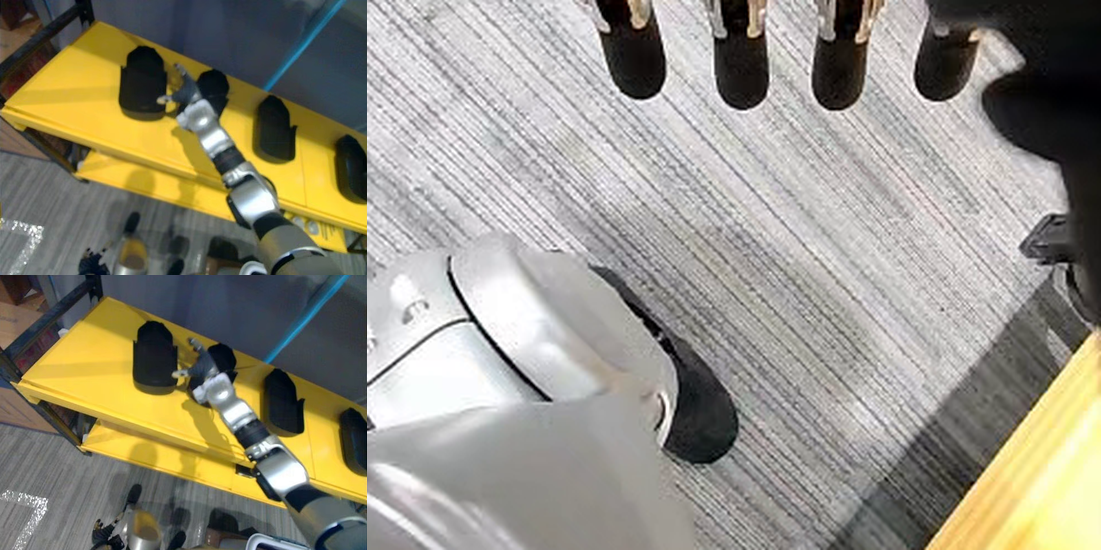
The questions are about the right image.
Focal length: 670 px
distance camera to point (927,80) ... 154 millimeters
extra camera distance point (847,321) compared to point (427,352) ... 375 millimeters
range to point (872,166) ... 610 millimeters
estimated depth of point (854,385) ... 602 millimeters
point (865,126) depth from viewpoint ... 609 millimeters
